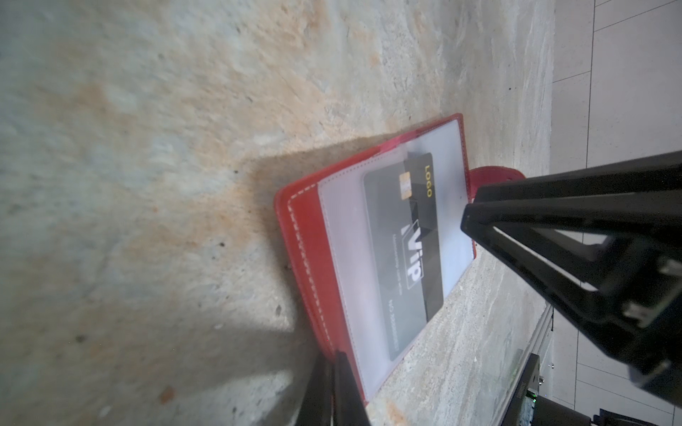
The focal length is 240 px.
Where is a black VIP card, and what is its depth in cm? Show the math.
Location: (399, 187)
Endpoints: (396, 163), (419, 331)
Size in the image = sqrt((419 - 396)^2 + (331 - 163)^2) = 170 px
Actual size ≈ 9.1 cm
Depth = focal length * actual size / size in the image = 240 * 9.1 / 170 = 12.8 cm
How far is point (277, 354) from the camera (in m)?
0.079
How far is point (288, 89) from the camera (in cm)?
7.9
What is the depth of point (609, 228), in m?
0.091
